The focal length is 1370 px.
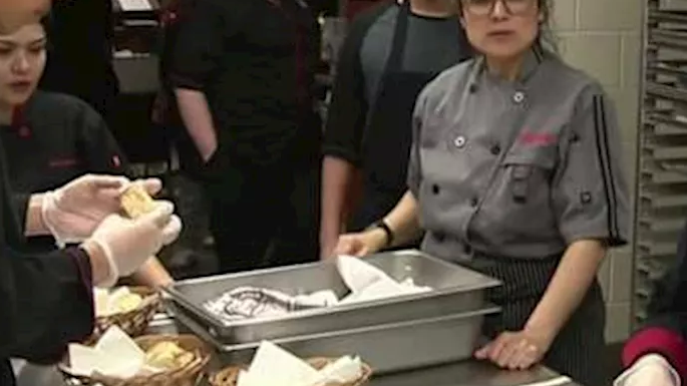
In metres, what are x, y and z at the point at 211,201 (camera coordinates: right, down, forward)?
(-0.42, 0.03, 4.30)

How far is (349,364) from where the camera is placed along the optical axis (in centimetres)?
198

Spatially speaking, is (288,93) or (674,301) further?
(288,93)

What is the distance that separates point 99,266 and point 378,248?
0.85 metres

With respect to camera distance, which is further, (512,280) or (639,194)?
(639,194)

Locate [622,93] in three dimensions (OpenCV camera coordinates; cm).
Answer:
(90, -32, 438)

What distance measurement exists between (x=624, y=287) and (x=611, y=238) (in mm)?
2171

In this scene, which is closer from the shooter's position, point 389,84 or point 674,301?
point 674,301

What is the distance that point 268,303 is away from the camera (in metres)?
2.25

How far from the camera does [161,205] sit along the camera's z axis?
6.95 feet

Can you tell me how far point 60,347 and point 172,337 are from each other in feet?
1.33

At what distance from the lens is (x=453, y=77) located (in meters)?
2.63

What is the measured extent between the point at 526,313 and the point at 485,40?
1.62ft

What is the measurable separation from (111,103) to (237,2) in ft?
5.43

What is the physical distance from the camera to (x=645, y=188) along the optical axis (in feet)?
13.9

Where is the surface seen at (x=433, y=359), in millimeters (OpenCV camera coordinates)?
(146, 269, 2207)

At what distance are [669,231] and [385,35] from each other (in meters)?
1.37

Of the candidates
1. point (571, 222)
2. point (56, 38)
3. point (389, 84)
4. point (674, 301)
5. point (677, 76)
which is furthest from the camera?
point (56, 38)

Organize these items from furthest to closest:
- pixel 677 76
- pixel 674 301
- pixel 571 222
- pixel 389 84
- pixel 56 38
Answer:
pixel 56 38
pixel 677 76
pixel 389 84
pixel 571 222
pixel 674 301

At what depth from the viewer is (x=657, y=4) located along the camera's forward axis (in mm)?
4087

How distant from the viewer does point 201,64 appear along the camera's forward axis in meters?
4.12

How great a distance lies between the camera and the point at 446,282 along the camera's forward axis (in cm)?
229

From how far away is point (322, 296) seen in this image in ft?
7.52
